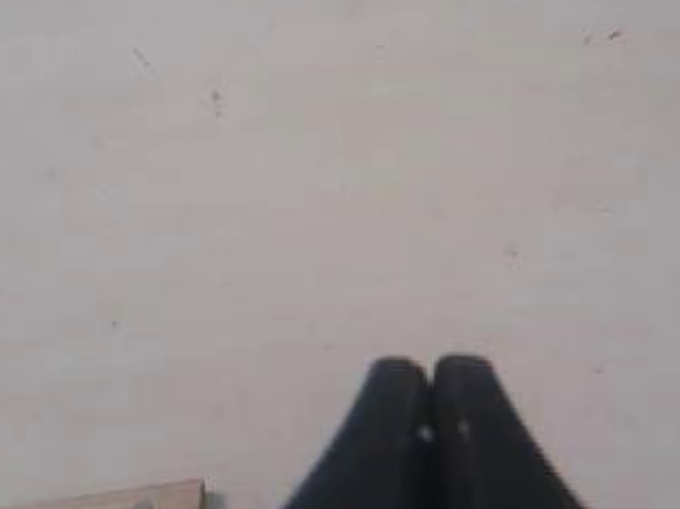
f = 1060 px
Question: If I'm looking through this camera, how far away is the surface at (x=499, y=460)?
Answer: 9.3 cm

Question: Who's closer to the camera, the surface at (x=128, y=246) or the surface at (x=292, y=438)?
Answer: The surface at (x=292, y=438)

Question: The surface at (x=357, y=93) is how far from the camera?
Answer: 51.8 cm

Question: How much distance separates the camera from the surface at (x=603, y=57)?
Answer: 51.4 cm

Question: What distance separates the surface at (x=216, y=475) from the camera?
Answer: 35.3 cm

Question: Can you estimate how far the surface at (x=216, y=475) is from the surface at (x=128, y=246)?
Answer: 13.0 cm

